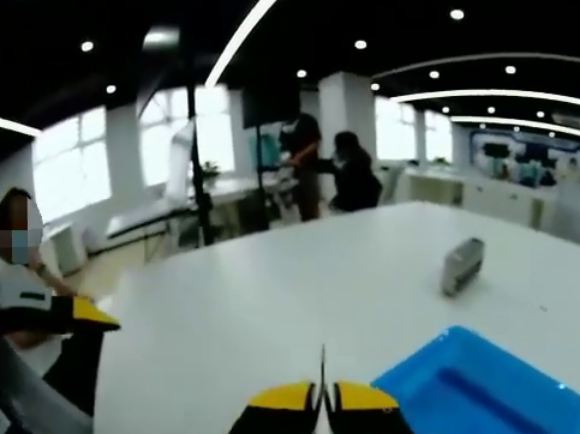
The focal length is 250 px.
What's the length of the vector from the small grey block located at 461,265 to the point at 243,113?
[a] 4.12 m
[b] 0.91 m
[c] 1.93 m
c
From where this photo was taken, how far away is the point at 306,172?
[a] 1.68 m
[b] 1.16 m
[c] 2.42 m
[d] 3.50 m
c
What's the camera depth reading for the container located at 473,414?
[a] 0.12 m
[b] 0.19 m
a
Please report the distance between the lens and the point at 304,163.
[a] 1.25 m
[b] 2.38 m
b
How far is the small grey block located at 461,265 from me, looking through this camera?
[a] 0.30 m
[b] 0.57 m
a
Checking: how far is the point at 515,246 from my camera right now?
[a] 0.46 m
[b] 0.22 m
a
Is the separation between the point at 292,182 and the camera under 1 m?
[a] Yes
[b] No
b
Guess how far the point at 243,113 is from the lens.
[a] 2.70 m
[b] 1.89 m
b
